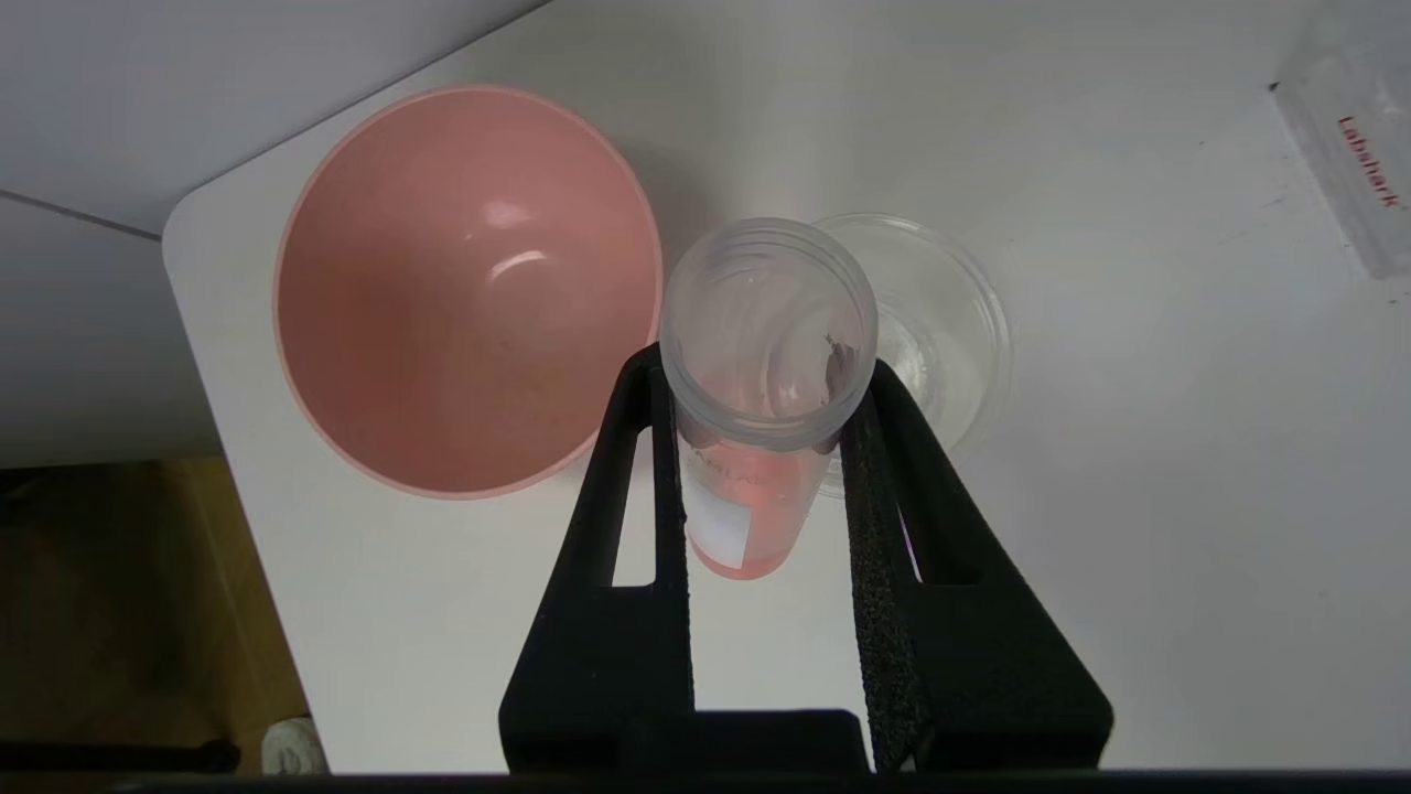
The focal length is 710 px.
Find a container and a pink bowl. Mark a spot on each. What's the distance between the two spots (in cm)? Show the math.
Container: pixel (937, 332), depth ~ 30.2 cm
Pink bowl: pixel (463, 287), depth ~ 32.1 cm
Difference across the image ~ 20.9 cm
Depth difference = 32.1 - 30.2 = 1.9 cm
Distance = sqrt(difference across the image**2 + depth difference**2) = sqrt(20.9**2 + 1.9**2) = 21.0 cm
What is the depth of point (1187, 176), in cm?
28.9
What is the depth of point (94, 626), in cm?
123.7
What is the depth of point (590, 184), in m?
0.282
